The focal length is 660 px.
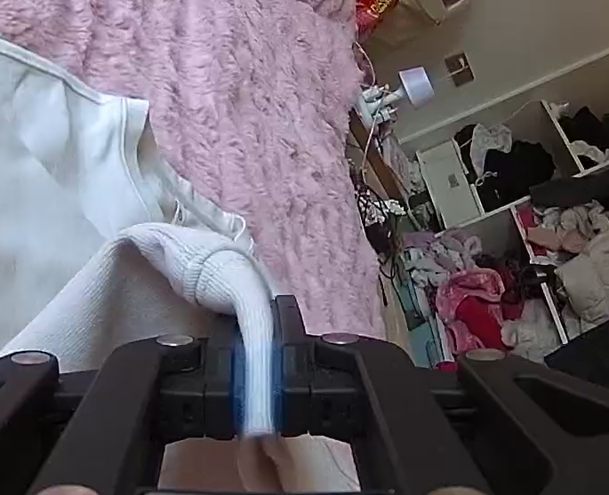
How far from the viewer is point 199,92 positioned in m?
0.686

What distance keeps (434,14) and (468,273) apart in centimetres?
101.3

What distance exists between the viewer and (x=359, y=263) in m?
1.118

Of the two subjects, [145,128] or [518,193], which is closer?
[145,128]

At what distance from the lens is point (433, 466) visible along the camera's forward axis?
2.86 inches

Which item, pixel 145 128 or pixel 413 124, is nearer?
pixel 145 128

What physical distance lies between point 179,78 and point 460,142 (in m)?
2.518

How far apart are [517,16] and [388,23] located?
0.793 m

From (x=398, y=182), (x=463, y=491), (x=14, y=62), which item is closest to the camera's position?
(x=463, y=491)

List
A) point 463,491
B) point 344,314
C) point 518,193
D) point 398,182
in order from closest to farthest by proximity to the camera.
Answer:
point 463,491, point 344,314, point 398,182, point 518,193

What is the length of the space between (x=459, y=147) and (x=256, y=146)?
2349 mm

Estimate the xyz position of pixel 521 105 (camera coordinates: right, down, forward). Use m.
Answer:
(1.014, -0.637, 2.938)

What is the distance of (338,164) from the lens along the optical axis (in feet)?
3.960

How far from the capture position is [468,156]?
2.950m

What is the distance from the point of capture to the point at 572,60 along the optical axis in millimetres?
2806

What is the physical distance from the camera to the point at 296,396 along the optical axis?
109 millimetres

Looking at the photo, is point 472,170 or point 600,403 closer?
point 600,403

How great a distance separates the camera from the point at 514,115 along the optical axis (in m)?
2.966

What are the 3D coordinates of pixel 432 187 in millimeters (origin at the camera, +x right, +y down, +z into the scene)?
(575, -259, 2953)

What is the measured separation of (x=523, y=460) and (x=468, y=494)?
1.5 centimetres

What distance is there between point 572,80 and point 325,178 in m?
2.257

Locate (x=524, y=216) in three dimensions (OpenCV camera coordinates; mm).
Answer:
(907, -111, 2657)

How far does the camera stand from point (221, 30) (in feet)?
2.747
